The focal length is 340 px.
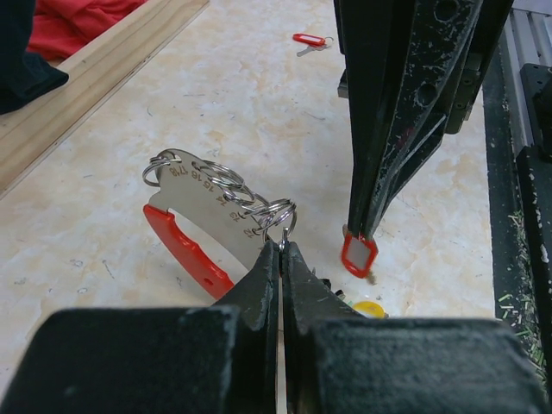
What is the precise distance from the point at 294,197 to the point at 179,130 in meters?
0.146

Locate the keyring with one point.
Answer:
[203, 194]

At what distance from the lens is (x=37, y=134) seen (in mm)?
303

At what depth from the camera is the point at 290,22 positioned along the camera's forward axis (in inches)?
20.50

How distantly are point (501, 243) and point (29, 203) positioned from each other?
420mm

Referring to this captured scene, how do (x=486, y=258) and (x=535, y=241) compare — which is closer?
(x=486, y=258)

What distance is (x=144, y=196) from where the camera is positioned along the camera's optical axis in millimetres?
297

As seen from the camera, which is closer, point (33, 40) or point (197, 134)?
point (197, 134)

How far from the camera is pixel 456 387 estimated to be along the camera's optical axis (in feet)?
0.097

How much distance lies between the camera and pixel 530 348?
25.0cm

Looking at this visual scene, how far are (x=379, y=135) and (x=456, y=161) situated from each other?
0.760 feet

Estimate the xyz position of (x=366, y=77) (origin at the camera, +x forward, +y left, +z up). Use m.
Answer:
(0.149, -0.039, 0.058)

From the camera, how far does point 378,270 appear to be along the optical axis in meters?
0.265

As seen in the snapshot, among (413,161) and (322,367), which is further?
(413,161)

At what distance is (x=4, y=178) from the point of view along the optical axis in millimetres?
285

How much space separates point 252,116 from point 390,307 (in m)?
0.242

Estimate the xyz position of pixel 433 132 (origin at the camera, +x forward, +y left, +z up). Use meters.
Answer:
(0.191, -0.087, 0.043)

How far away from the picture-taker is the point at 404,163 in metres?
0.170
